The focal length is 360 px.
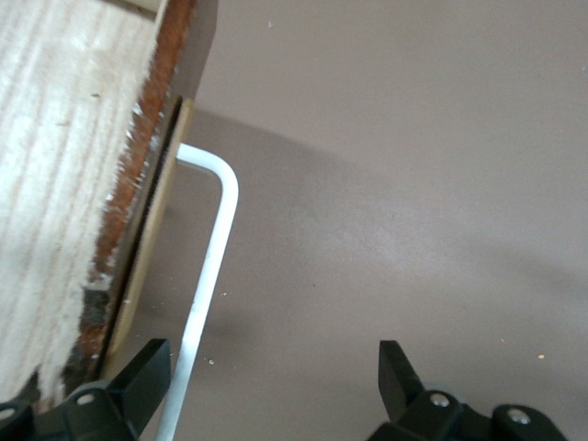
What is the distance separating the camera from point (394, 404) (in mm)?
125

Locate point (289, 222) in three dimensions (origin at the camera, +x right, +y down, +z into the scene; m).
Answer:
(-0.006, -0.001, 0.306)

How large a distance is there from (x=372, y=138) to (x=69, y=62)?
0.24 metres

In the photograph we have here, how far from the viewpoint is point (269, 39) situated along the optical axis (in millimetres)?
313

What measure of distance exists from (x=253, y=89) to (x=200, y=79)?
4.4cm

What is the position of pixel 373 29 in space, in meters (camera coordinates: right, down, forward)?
(0.072, -0.182, 0.331)

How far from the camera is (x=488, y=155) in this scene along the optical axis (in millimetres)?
346

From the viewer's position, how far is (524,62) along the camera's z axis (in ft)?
1.18

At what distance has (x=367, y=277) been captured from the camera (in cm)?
31.6

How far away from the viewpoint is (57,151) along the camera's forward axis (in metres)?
0.17

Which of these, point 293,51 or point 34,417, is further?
point 293,51

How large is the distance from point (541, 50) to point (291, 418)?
0.43 m

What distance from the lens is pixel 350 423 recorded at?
0.30 metres

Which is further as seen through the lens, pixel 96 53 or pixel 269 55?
pixel 269 55

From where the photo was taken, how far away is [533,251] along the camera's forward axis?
0.35 m

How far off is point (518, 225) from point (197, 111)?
1.048 ft

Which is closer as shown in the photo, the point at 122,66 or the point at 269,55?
the point at 122,66
